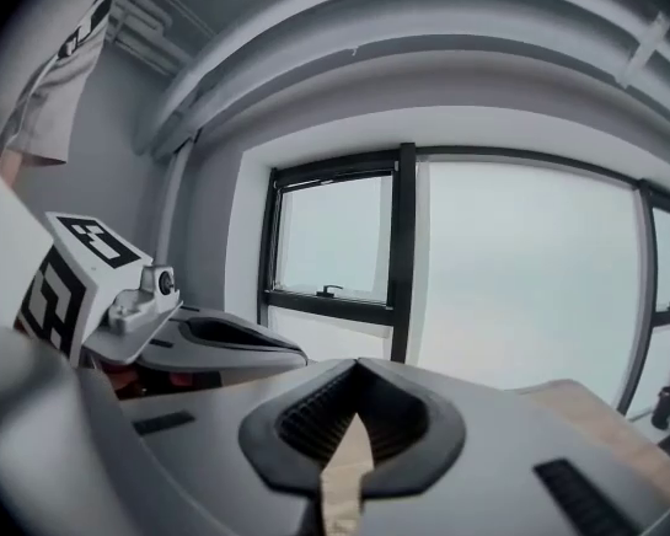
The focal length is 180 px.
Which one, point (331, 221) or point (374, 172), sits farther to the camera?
point (331, 221)

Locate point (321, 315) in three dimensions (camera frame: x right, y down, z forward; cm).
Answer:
(-8.2, 27.8, 106.7)

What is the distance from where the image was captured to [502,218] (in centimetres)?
69.9

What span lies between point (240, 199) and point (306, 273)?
24.58 inches

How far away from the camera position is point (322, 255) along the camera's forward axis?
1154mm

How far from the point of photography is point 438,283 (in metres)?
0.85

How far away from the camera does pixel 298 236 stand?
4.063ft

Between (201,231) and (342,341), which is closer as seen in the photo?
(342,341)

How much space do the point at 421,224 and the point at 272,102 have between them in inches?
44.33

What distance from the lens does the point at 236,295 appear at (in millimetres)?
1078

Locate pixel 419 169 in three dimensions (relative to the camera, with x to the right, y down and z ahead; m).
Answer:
(0.456, -0.548, 0.873)

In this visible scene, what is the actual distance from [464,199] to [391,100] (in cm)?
60.6

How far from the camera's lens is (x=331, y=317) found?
1.07 meters

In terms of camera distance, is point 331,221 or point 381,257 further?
point 331,221

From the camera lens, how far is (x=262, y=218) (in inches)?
48.10

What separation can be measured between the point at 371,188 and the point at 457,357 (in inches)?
41.06

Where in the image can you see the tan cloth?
(344, 478)

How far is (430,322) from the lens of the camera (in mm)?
855
